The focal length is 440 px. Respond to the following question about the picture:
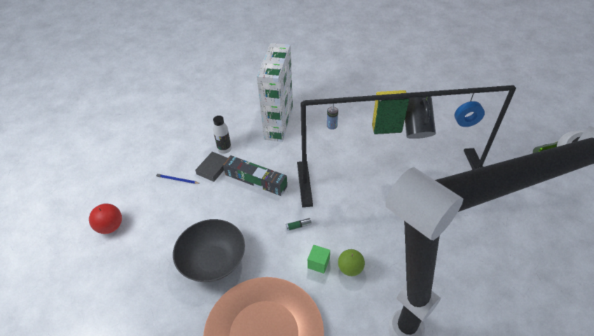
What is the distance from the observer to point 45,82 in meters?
1.570

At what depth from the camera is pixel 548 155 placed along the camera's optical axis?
61.3 cm

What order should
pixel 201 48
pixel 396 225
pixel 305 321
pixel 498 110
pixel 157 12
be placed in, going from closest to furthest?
pixel 305 321 < pixel 396 225 < pixel 498 110 < pixel 201 48 < pixel 157 12

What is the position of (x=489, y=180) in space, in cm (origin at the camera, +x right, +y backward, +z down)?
(22.6, -51.6, 1.4)

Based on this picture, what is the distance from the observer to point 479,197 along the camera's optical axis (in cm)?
50.3

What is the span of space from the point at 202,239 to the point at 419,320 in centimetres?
54.6

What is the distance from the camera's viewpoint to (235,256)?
3.491 ft

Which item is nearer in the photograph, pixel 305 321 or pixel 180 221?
pixel 305 321

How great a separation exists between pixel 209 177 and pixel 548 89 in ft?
3.784

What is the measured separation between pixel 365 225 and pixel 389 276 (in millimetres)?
151

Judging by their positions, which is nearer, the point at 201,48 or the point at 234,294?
the point at 234,294

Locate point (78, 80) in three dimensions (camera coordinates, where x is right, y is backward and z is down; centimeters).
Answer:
(-78.3, -157.6, -31.5)

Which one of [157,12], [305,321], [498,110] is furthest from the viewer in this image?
[157,12]

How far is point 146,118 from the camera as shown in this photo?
142.9cm

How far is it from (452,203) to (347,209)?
730mm

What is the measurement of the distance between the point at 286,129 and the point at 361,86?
1.071ft

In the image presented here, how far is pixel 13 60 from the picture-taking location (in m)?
1.669

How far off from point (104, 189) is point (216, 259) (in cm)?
41.4

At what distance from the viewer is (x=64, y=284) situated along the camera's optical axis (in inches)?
41.04

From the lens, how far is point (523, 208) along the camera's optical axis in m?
1.156

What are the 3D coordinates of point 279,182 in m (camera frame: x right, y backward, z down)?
(-0.046, -1.173, 0.038)

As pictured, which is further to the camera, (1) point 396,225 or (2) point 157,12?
(2) point 157,12

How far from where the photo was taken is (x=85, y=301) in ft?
3.323
